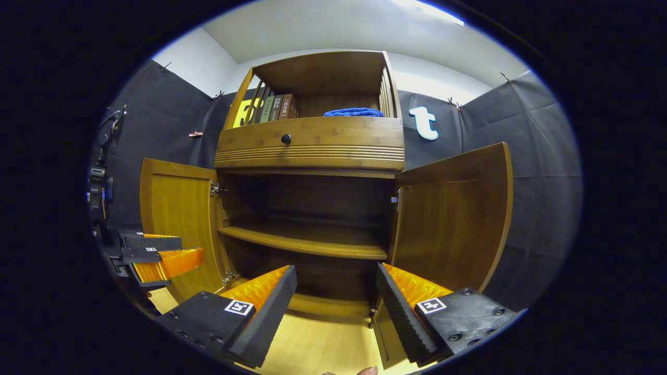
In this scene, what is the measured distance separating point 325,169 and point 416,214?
0.217 metres

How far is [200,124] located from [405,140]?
1372 mm

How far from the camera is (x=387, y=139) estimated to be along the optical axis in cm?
34.0

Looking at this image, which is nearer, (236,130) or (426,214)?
(426,214)

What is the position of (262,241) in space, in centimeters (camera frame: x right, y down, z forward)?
(-18.9, 15.1, 39.5)

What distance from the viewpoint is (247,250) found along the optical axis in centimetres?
57.5

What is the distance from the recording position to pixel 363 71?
507 mm

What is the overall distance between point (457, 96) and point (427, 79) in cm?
28.5

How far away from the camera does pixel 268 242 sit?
15.45 inches

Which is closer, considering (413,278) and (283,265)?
(413,278)

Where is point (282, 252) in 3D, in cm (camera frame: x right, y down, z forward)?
(-25.7, 34.2, 74.9)

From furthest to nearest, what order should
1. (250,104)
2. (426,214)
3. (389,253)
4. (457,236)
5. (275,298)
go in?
(250,104)
(389,253)
(426,214)
(457,236)
(275,298)

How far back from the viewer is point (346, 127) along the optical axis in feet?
1.158

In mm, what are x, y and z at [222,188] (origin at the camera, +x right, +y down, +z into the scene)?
(-351, -12, 438)

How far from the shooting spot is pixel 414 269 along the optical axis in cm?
21.9

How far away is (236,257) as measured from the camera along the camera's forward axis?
0.497m

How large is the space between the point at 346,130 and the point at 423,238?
0.962 feet

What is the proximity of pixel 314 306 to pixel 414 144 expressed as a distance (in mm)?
1042

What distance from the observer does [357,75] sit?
1.785 feet

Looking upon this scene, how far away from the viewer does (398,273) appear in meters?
0.116

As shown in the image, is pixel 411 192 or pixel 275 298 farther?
pixel 411 192

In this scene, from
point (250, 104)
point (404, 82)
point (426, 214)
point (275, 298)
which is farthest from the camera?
point (404, 82)

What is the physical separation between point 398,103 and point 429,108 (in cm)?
80.3
